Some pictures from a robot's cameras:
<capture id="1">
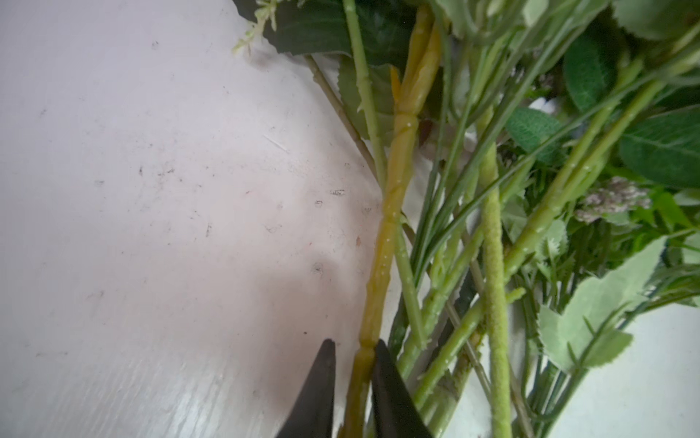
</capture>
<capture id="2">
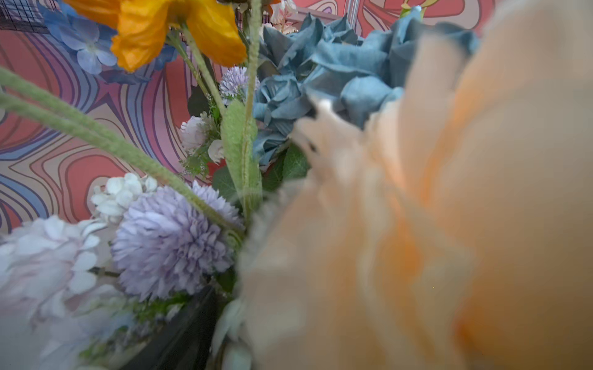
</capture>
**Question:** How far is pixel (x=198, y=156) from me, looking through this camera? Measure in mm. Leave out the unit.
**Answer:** 262

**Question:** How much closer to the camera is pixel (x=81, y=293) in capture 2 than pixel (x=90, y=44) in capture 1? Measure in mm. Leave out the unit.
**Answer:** 29

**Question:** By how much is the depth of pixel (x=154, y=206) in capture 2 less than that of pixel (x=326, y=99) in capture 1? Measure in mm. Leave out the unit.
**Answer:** 31

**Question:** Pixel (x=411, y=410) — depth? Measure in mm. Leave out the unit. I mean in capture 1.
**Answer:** 60

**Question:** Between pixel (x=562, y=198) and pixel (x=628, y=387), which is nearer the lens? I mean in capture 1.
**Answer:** pixel (x=562, y=198)

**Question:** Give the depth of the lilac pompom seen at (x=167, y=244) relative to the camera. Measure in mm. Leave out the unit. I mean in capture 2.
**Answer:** 102

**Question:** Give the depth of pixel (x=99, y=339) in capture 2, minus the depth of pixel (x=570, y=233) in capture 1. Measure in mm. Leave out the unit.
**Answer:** -32

